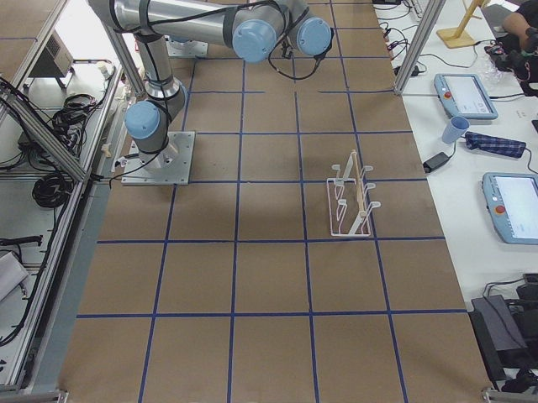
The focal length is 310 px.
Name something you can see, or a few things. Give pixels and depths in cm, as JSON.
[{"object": "blue cup on desk", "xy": [456, 126], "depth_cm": 129.9}, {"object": "wooden stand", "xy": [456, 37], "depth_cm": 172.0}, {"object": "aluminium frame post", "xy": [425, 29], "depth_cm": 114.0}, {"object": "white wire cup rack", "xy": [350, 209], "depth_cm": 111.7}, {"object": "black cable bundle", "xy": [52, 189], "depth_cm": 198.8}, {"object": "blue plaid cloth", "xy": [474, 140], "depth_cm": 133.0}]
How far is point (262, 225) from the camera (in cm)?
109.3
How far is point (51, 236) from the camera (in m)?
1.774
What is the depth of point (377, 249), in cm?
104.6
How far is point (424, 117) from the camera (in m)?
1.443
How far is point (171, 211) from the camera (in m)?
1.123
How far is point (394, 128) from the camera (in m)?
1.306
